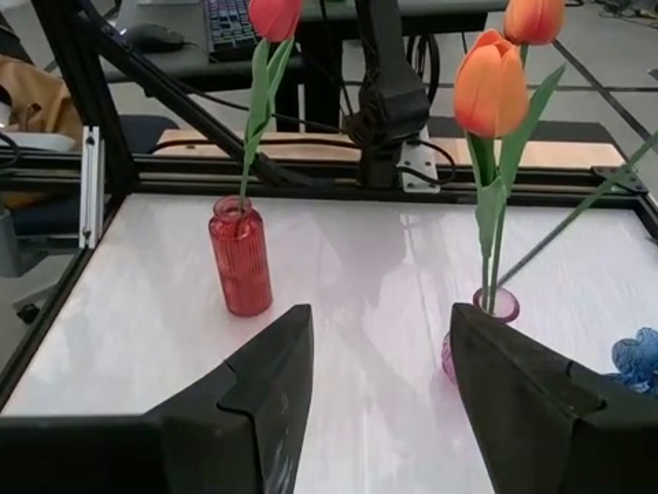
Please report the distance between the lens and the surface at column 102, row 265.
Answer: approx. 53.8 centimetres
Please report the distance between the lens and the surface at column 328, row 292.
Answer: approx. 51.0 centimetres
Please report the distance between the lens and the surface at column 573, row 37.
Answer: approx. 349.2 centimetres
